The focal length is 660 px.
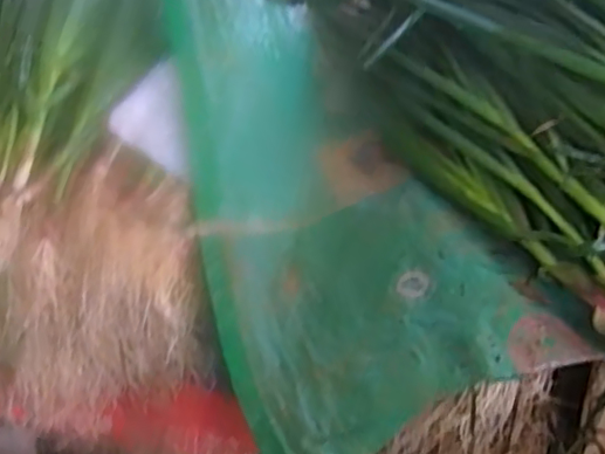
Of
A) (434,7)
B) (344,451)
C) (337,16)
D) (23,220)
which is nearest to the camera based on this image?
(344,451)

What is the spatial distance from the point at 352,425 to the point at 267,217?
0.224 meters

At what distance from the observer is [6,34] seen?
2.156 ft

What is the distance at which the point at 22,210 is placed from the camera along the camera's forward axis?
0.561m

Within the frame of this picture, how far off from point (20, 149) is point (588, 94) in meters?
0.513

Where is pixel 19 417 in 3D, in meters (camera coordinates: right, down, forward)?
(-0.259, 0.174, 0.594)

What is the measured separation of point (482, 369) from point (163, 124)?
361 mm

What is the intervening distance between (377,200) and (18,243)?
0.325m

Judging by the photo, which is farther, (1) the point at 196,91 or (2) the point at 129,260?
(1) the point at 196,91

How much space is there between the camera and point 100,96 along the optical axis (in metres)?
0.631

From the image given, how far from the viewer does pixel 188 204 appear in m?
0.609

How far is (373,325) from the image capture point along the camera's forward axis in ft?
1.829

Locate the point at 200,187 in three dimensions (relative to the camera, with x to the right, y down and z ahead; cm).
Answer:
(-9.6, -3.7, 61.9)

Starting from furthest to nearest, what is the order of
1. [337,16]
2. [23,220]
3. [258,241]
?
1. [337,16]
2. [258,241]
3. [23,220]

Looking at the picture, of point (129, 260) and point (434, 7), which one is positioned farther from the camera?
point (434, 7)

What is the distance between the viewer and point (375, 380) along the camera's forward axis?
0.512 m

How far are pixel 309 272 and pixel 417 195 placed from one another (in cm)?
12.7

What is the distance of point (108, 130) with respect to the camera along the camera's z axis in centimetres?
62.0

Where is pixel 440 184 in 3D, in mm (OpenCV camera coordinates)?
(131, -41, 640)

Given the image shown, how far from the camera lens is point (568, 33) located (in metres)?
0.623

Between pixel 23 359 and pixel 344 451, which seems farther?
pixel 23 359

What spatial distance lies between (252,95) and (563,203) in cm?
32.1

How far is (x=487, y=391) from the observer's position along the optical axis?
527mm
